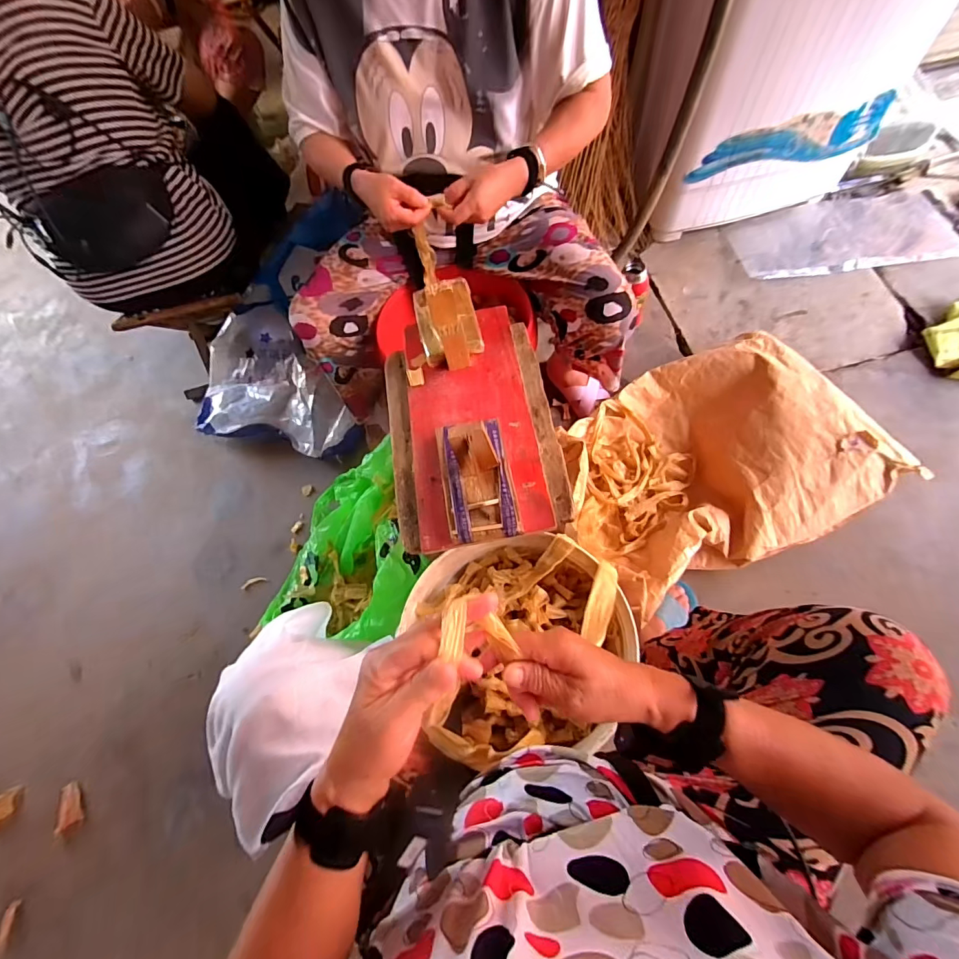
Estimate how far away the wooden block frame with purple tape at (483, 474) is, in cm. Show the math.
Edge pixels: (468, 422), (486, 537)
Physical span ≈ 14.1 cm
Apparent span = √((486 − 468)² + (537 − 422)²) = 116 px
Focal length ≈ 430 px
Depth = focal length × physical span ÷ apparent span = 430 × 14.1 ÷ 116 = 52.3 cm
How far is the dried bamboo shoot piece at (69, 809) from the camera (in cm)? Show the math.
Edge pixels: (73, 781), (64, 835)
Physical span ≈ 10.8 cm
Apparent span = √((73 − 64)² + (835 − 781)²) = 55 px
Depth = focal length × physical span ÷ apparent span = 430 × 10.8 ÷ 55 = 84.4 cm
